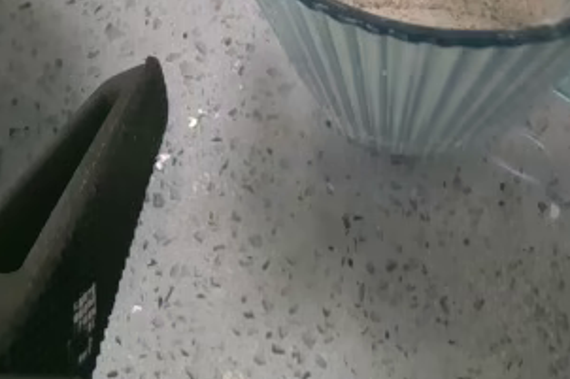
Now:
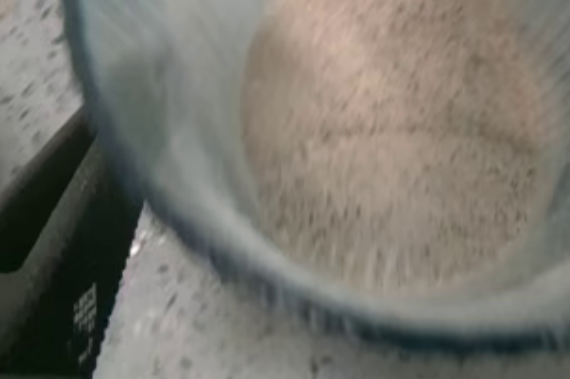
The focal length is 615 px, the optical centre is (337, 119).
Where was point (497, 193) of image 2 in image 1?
hidden
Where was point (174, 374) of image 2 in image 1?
[226, 225]
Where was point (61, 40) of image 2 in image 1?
out of view
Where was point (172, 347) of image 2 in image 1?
[225, 203]
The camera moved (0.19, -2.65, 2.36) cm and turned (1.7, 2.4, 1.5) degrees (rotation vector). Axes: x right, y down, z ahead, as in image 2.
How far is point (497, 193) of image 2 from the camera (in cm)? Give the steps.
Match in image 1: hidden, so can't triangulate
Depth ~ 16.3 cm
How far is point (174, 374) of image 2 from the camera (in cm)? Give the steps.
Match in image 1: (226, 225)
Lens distortion: small
Corrected for the turn = (226, 225) rotated by (-1.7, -2.4, -1.5) degrees = (202, 248)
Shift in y = 248 - 374 = -126 px
Pixels from centre = 248 - 119 = 129 px
Depth = (focal length * move down - pixels from centre * move ahead) / shift = (615 * (-2.65) - 129 * 2.36) / (-126) = (-1629.75 - 304.44) / (-126) = -1934.19 / (-126) = 15.4 cm
